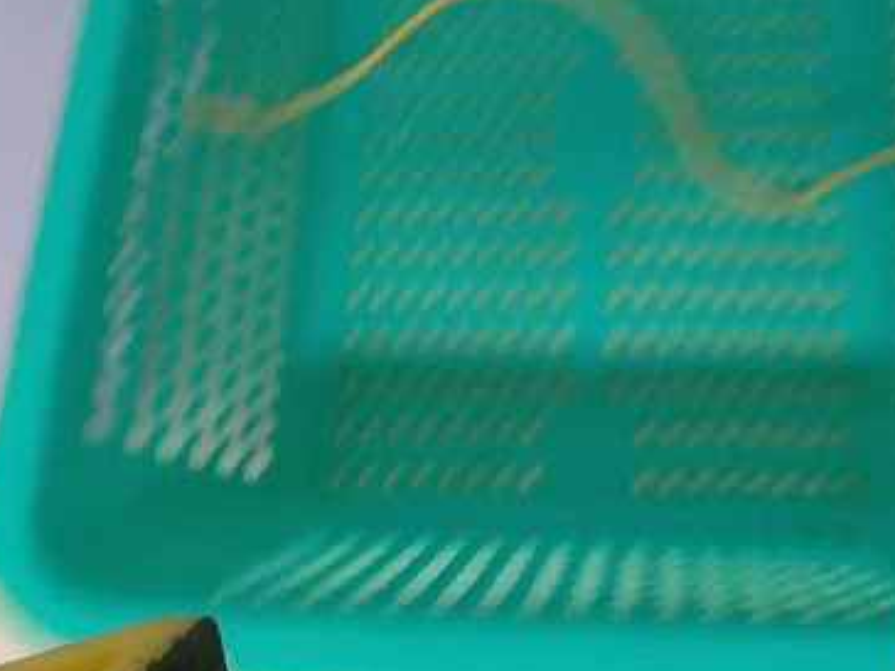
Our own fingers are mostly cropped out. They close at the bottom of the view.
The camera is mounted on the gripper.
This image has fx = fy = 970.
From the wrist camera view, is the teal basket seen at <416, 387> on the gripper's left side?
Yes
How far is the teal basket seen at <416, 387> from me, looking through this camera? (in cm) Number only.
32.3
